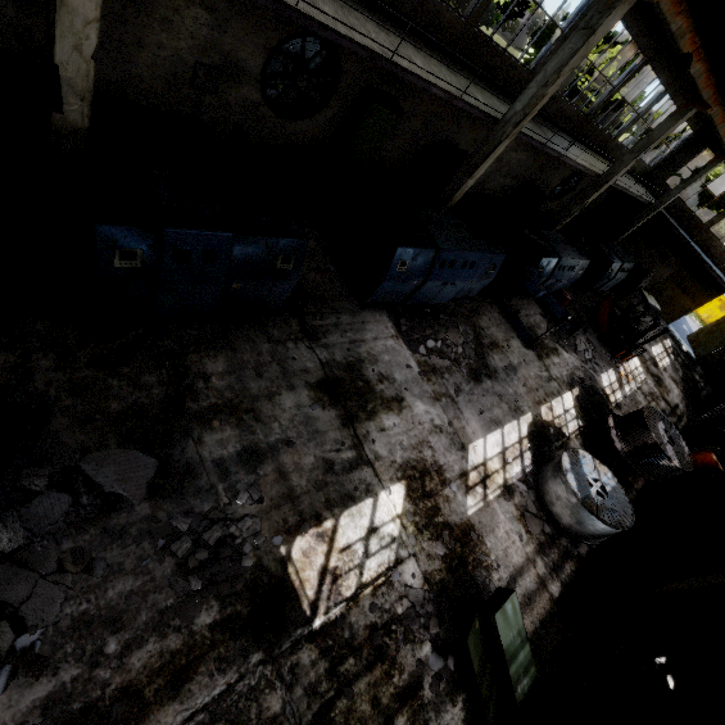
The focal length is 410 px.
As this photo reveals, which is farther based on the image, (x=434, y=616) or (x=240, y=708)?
(x=434, y=616)

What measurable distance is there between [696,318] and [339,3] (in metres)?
41.3

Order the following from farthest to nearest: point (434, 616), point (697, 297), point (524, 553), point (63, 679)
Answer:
1. point (697, 297)
2. point (524, 553)
3. point (434, 616)
4. point (63, 679)

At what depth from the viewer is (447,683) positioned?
250 inches

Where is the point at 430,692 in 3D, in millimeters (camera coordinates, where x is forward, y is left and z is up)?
(6146, -1011, -4932)

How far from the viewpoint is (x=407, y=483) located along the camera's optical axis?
8015mm

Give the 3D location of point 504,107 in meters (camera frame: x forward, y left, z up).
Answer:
(12.87, -4.48, 8.02)

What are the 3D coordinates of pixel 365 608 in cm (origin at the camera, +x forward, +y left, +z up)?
(627, -4, -376)

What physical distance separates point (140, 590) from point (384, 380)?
579 cm

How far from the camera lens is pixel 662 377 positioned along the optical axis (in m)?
20.8

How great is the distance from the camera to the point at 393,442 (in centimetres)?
838

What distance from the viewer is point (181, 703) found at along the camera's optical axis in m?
4.59

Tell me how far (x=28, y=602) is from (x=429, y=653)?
17.7 feet

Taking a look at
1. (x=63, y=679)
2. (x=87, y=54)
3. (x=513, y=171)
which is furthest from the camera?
(x=513, y=171)

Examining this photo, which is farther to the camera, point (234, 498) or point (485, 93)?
point (485, 93)

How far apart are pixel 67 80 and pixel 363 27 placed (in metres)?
5.72

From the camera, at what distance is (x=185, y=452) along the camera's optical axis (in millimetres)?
6035

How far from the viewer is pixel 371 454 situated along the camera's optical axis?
25.9 feet

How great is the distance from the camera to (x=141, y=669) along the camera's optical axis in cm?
456

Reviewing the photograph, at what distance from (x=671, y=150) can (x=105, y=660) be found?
34.6 metres

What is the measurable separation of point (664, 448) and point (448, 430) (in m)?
6.71

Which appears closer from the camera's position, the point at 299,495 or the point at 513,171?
the point at 299,495

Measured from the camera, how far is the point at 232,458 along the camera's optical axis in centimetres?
637
